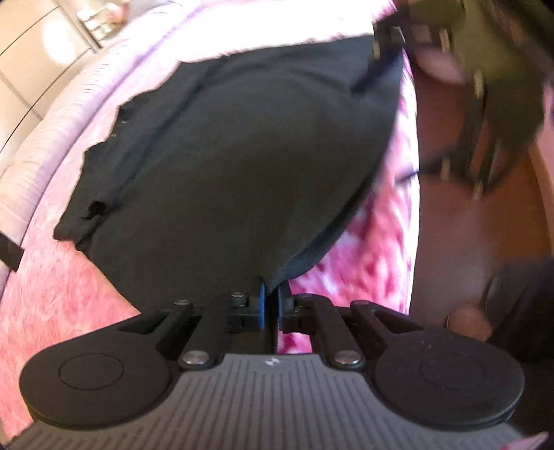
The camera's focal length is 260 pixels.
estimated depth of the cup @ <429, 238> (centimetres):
not found
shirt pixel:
<242, 166>
